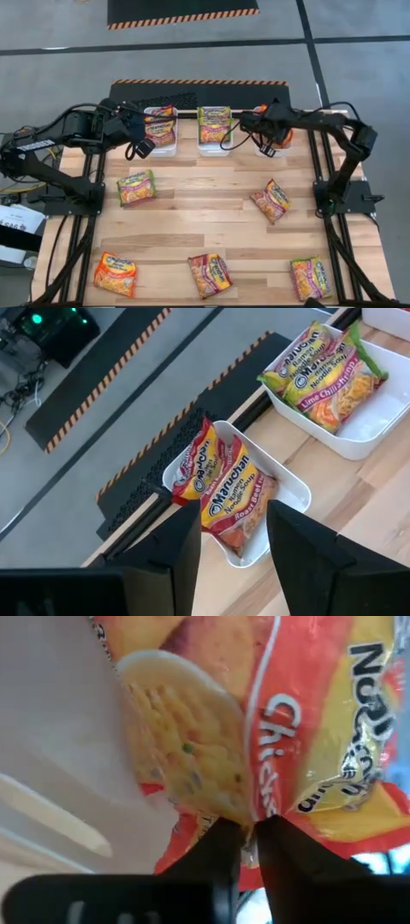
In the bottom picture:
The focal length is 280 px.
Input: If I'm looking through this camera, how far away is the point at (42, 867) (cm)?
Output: From the lens, the point at (42, 867) is about 18.5 cm away.
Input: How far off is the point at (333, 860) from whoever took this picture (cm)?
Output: The distance between the camera and the point at (333, 860) comes out to 6.2 cm.
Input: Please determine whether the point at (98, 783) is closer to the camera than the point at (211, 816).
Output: no
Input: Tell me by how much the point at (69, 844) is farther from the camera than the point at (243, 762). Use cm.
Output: The additional distance from the camera to the point at (69, 844), beyond the point at (243, 762), is 10.1 cm.
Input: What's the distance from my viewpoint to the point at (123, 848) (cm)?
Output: The camera depth at the point at (123, 848) is 21.3 cm.
